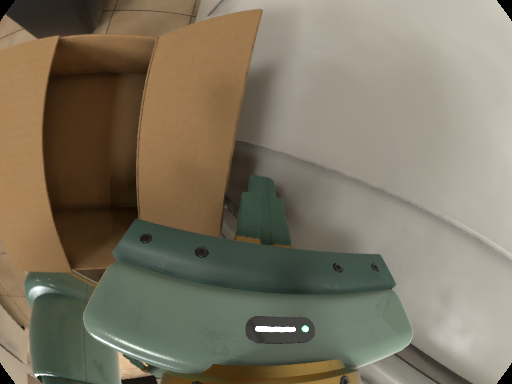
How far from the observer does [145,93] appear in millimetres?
156

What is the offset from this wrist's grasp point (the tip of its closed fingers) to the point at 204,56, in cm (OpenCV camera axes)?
(-4.3, -10.2, -3.7)

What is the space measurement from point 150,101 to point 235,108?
0.107 meters

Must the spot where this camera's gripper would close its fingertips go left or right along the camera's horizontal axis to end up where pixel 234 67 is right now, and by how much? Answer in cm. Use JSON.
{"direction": "left", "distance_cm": 1.8}

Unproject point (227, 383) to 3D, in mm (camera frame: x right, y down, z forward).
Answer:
(-6, 38, 22)

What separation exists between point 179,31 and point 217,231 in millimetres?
192

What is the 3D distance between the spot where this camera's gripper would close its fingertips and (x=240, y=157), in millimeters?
110

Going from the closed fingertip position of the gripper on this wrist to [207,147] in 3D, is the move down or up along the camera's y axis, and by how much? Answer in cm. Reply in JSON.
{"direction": "up", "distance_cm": 2.8}

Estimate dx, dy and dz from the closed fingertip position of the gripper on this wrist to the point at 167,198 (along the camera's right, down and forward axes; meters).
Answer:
(-0.088, 0.011, 0.012)

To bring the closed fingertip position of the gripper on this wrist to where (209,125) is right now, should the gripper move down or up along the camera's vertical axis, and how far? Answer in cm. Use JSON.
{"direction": "up", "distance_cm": 4.4}

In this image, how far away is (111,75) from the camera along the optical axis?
0.771ft

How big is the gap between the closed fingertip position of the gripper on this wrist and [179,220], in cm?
8.1

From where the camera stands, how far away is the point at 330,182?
0.139 meters

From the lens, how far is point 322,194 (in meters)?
0.146

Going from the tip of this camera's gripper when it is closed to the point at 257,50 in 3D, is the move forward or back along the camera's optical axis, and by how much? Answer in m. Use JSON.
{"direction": "forward", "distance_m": 0.027}

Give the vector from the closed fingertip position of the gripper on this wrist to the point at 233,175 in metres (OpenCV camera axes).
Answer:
(-0.036, -0.020, 0.120)

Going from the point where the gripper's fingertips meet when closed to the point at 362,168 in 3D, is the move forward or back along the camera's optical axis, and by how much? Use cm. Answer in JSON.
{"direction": "back", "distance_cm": 4.6}

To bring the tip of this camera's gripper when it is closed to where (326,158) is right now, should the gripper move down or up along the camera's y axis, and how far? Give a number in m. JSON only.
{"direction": "up", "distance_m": 0.021}

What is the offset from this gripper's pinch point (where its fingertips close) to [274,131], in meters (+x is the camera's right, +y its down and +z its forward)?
(0.015, -0.055, 0.023)

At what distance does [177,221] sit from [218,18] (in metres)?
0.186
